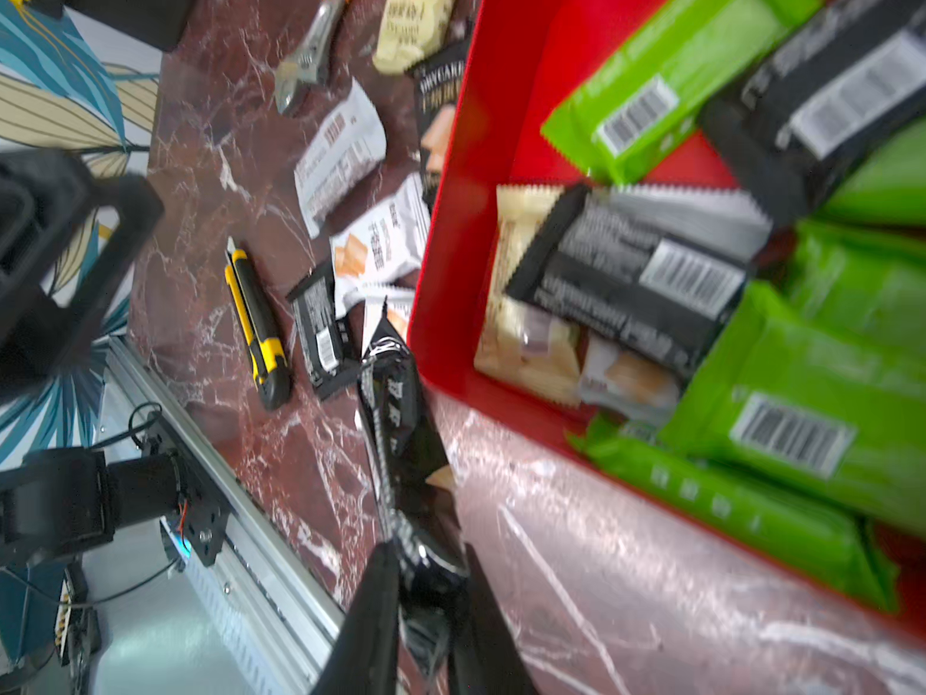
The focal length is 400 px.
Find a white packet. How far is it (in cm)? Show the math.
Position in the image: (345, 151)
Edge pixels: (301, 210), (375, 109)
Span in the image = √((375 − 301)² + (210 − 109)²) = 125 px
True span ≈ 8.7 cm
Depth = focal length × true span / span in the image = 400 × 8.7 / 125 = 27.8 cm
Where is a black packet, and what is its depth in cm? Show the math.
Position in the image: (608, 271)
Edge pixels: (536, 235), (725, 324)
Span in the image = √((725 − 536)² + (324 − 235)²) = 209 px
True span ≈ 7.4 cm
Depth = focal length × true span / span in the image = 400 × 7.4 / 209 = 14.2 cm
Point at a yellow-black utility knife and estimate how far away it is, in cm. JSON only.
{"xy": [259, 322], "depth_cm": 33.2}
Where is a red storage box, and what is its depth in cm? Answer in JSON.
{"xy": [545, 35], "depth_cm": 19.4}
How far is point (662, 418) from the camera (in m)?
0.152
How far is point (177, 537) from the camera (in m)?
0.453
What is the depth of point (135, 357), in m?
0.563
